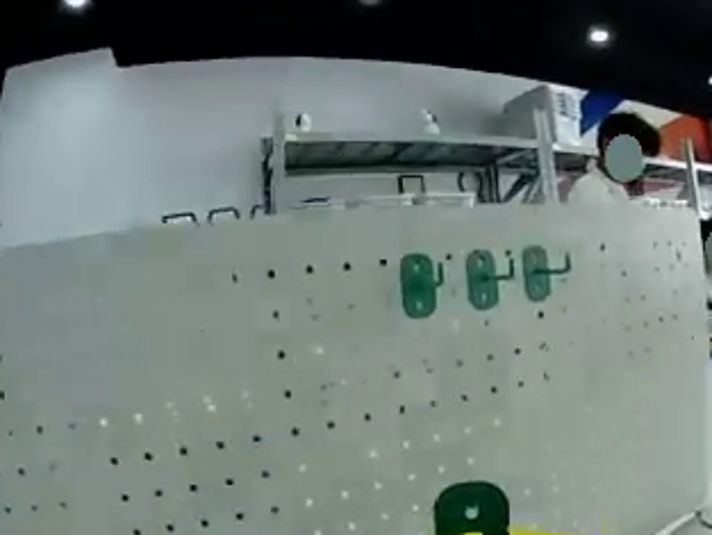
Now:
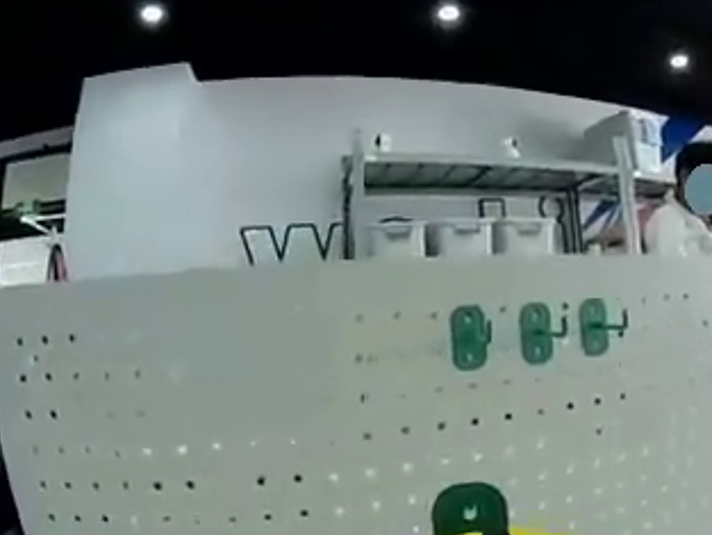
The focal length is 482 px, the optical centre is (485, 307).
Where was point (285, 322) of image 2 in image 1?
[236, 276]
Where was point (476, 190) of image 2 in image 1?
[396, 167]
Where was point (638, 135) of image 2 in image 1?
[557, 109]
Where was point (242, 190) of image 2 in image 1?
[163, 176]
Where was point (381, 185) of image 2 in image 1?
[301, 166]
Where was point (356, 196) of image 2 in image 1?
[276, 178]
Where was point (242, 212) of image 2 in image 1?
[164, 199]
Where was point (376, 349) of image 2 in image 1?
[328, 300]
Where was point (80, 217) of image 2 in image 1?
[4, 213]
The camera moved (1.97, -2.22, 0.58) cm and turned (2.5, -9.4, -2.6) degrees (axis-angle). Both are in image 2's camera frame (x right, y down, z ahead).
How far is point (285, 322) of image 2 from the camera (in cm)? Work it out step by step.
Same point in image 1: (236, 276)
Lens distortion: too large to triangulate
Depth ~ 28.9 cm
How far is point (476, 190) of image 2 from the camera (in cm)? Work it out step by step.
Same point in image 1: (396, 167)
Lens distortion: small
With the camera's turn undone = (396, 167) rotated by (-2.5, 9.4, 2.6) degrees = (482, 190)
Parallax in x = 482 - 476 = 6 px, too small to triangulate
Depth ~ 290.4 cm
